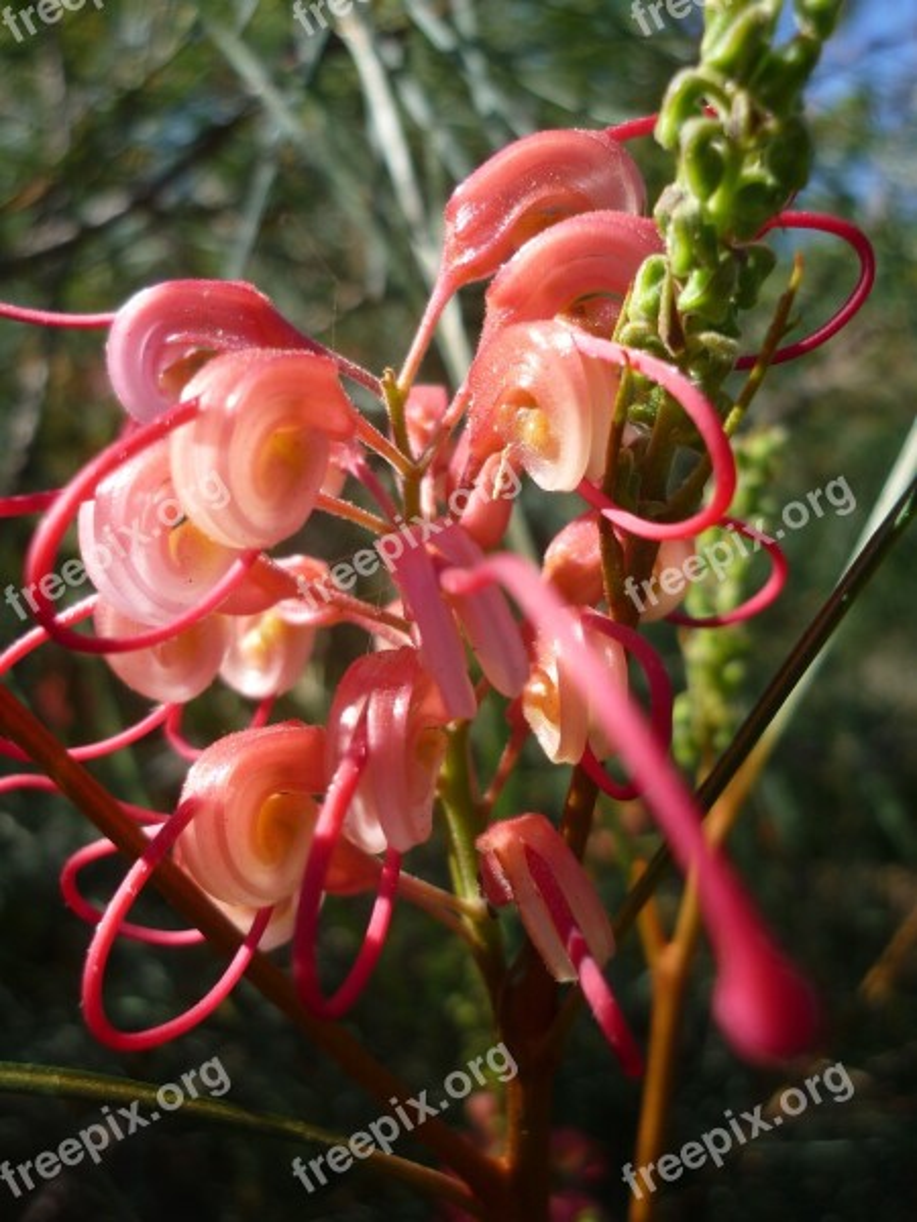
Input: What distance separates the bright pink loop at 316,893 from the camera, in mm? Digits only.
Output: 131
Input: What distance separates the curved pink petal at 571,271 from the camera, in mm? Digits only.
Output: 139
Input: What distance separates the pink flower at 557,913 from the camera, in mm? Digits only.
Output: 140
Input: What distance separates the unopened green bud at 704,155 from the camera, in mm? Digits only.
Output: 121
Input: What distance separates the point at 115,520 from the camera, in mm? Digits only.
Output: 134
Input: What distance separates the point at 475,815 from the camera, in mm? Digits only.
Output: 149
